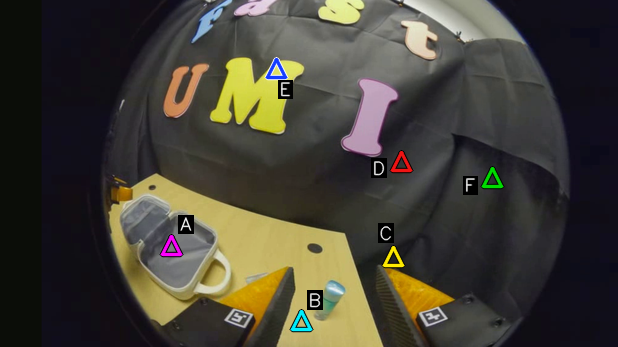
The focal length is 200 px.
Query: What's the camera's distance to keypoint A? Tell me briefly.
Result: Somewhere near 0.457 m.
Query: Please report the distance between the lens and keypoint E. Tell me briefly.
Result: The depth is 0.694 m.
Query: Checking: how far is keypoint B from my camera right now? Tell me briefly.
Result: Roughly 0.354 m from the viewpoint.
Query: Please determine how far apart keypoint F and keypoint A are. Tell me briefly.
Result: About 1.201 m apart.
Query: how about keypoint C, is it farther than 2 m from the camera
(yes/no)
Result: No
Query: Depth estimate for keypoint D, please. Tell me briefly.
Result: Roughly 0.773 m from the viewpoint.
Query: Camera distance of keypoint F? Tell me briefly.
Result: About 0.574 m.
